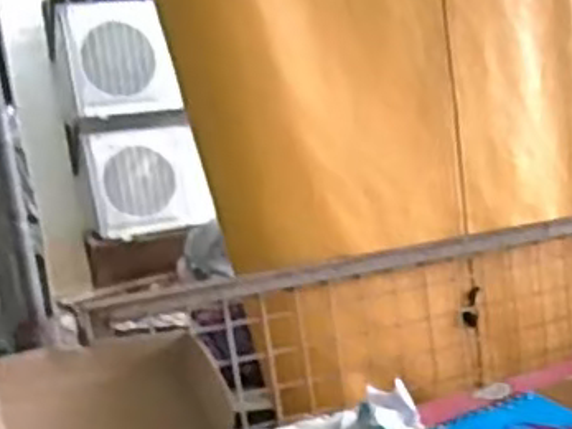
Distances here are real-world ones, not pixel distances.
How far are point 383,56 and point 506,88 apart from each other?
0.762 ft

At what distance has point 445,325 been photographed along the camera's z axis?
4.912 ft

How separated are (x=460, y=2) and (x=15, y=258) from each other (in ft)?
2.615

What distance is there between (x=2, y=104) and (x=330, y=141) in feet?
1.518

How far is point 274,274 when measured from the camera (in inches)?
55.54

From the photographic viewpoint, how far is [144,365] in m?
1.341

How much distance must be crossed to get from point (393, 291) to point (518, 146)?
34.7cm

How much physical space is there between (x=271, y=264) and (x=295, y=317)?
92mm

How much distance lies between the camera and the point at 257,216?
4.754ft

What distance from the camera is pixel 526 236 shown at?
1.550m

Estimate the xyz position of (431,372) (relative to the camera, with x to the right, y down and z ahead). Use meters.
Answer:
(0.239, 0.260, 1.498)

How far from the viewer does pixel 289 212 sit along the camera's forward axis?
144.3 centimetres

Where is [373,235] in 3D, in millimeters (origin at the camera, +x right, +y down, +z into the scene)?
(140, 33, 1478)

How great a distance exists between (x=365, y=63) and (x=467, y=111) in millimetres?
197

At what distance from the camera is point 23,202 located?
1266 mm

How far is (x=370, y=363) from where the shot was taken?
1439 millimetres

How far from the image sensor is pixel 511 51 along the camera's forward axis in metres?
1.556

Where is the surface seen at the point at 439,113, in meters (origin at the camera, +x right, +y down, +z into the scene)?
(0.251, -0.165, 1.511)
